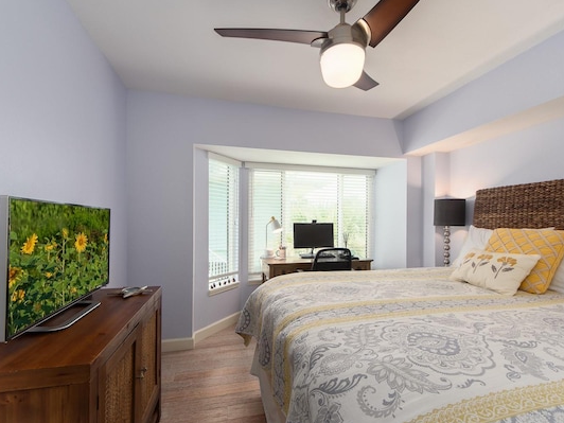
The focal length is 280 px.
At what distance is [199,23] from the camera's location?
68.8 inches

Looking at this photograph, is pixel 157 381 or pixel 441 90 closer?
pixel 157 381

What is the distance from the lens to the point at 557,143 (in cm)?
216

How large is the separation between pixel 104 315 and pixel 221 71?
198 cm

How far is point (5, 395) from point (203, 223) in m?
2.25

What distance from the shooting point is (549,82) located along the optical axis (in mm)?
1835

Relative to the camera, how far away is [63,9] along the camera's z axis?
1544mm

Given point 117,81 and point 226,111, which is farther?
point 226,111

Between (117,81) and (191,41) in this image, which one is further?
(117,81)

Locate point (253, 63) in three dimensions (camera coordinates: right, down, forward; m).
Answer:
(-0.22, -1.19, 2.18)

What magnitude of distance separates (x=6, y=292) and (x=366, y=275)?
1.96 meters

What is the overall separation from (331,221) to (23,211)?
352cm

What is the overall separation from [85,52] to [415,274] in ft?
9.22

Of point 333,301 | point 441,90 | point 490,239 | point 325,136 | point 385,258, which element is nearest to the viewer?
point 333,301

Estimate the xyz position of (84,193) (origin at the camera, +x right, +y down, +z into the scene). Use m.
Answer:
(-1.31, -0.12, 1.84)

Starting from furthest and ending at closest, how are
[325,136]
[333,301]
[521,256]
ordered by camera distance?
[325,136] → [521,256] → [333,301]

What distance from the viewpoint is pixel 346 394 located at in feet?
2.53

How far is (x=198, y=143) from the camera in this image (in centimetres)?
279

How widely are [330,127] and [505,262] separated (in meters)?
2.11

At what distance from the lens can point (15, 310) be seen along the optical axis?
889 mm

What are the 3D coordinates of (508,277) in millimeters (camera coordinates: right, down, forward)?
(1357, 392, 1647)

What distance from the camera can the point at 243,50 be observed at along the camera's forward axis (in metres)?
2.01

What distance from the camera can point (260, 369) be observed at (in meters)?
1.69
